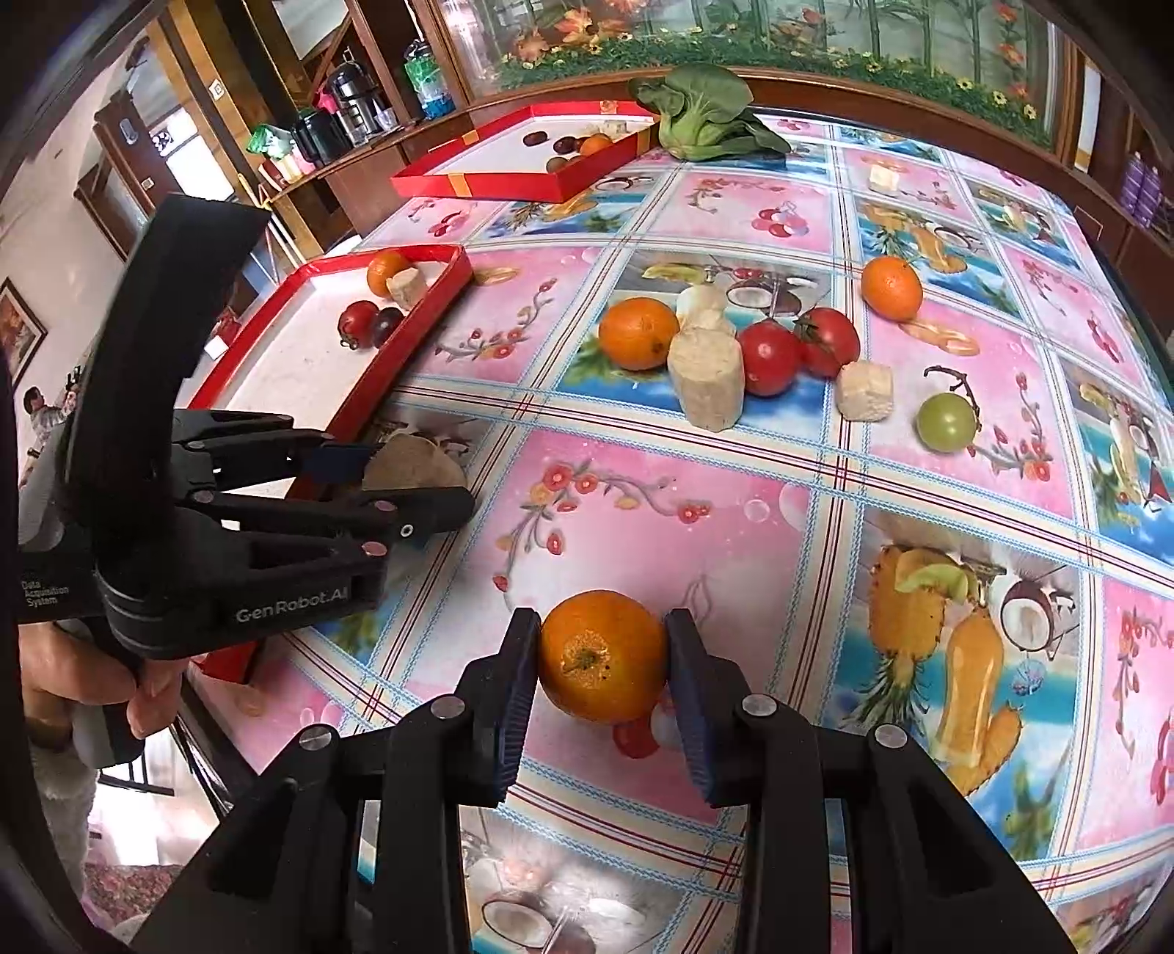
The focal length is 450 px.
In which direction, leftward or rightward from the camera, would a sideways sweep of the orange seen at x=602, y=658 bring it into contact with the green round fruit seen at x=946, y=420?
Rightward

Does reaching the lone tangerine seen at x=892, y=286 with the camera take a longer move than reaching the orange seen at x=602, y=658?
Yes

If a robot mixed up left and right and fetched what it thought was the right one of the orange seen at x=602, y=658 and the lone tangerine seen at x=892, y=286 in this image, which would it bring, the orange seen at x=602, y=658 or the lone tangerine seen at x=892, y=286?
The orange

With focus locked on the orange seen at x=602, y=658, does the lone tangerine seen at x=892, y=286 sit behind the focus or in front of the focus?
Behind the focus

